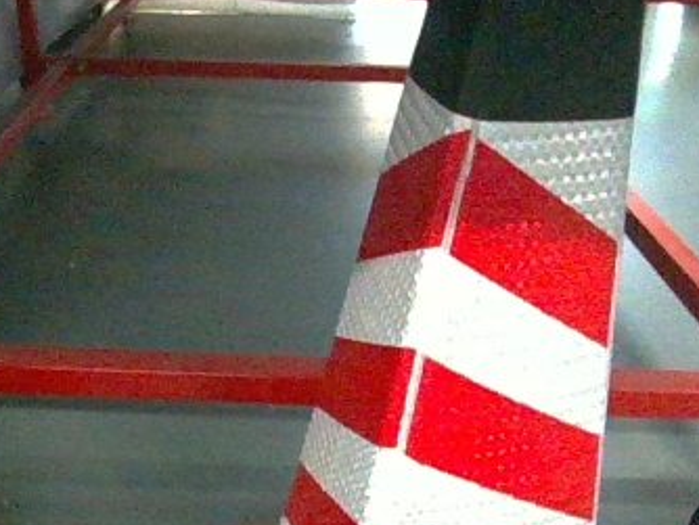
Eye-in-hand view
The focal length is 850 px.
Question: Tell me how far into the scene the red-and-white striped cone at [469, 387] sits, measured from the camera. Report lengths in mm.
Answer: 511

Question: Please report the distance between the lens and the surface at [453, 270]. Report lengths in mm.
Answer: 483

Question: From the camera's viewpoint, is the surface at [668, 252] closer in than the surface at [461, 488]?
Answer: no

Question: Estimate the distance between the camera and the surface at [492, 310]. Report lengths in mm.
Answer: 498

